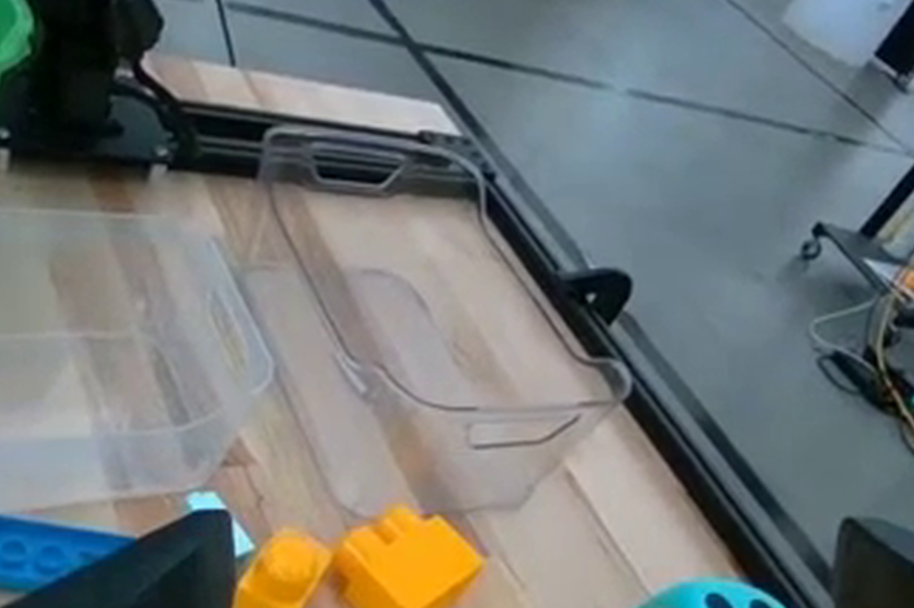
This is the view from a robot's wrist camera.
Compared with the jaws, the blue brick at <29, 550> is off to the left.
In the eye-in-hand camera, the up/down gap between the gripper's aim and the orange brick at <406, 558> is 7.7 inches down.
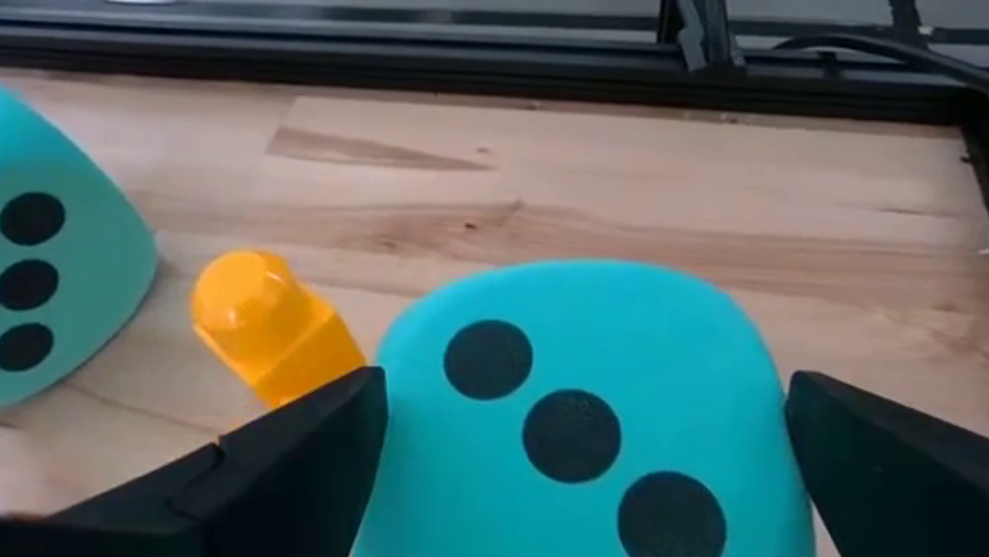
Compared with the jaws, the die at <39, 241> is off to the left.
